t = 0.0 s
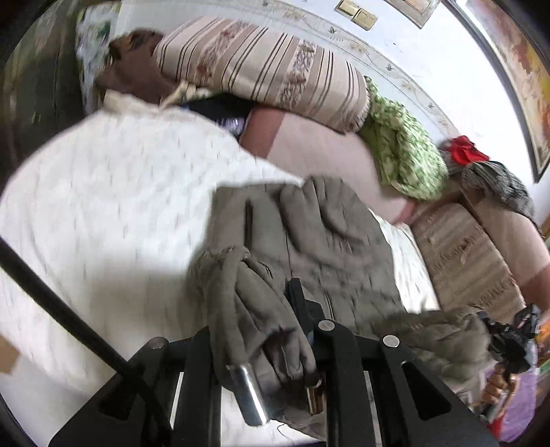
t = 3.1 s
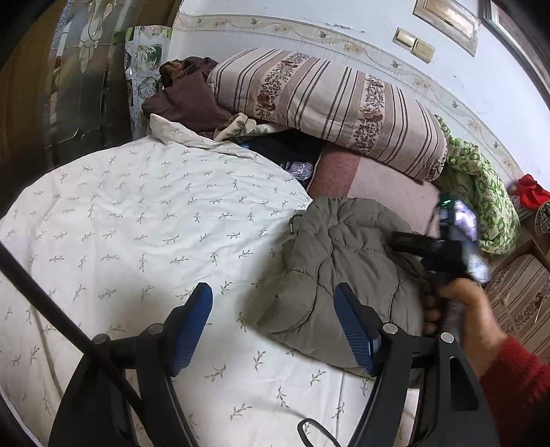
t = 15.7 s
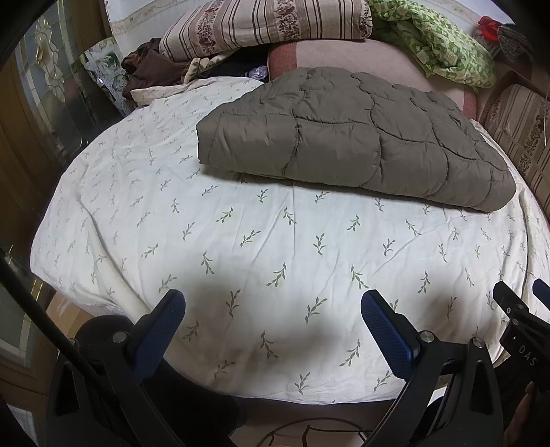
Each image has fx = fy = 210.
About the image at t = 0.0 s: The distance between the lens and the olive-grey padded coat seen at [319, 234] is 0.39 m.
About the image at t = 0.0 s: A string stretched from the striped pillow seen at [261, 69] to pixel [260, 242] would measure 0.53 m.
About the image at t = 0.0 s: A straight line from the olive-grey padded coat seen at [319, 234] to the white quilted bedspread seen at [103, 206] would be 0.42 m long.
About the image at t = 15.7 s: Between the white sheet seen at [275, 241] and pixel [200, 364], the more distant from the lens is the white sheet seen at [275, 241].
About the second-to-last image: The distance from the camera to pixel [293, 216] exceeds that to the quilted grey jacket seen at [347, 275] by 0.22 m.
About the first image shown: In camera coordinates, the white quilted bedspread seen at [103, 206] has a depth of 0.30 m.
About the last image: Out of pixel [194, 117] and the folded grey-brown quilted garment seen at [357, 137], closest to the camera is the folded grey-brown quilted garment seen at [357, 137].
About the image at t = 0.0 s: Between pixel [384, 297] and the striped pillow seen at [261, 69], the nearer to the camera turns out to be pixel [384, 297].
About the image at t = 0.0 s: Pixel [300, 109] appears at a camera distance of 0.60 m.
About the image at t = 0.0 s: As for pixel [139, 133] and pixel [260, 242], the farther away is pixel [139, 133].
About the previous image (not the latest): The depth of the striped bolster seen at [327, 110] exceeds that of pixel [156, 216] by 0.16 m.
